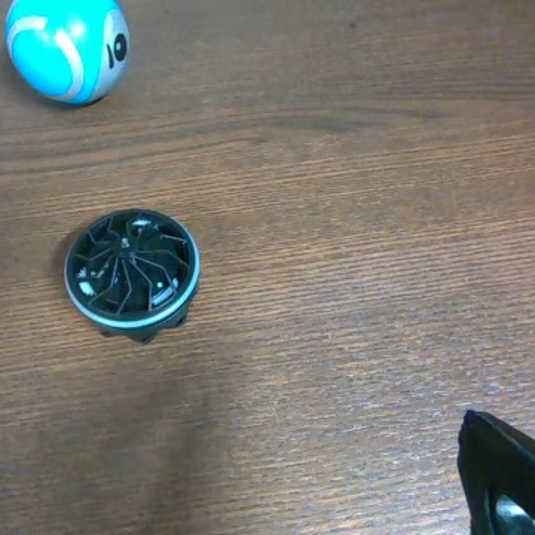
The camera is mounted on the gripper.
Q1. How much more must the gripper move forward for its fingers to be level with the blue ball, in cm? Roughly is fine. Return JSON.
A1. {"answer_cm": 17}

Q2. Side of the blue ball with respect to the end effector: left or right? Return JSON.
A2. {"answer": "left"}

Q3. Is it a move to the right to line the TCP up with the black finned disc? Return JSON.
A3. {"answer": false}

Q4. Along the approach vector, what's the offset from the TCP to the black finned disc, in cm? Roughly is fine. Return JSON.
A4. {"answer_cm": 9}

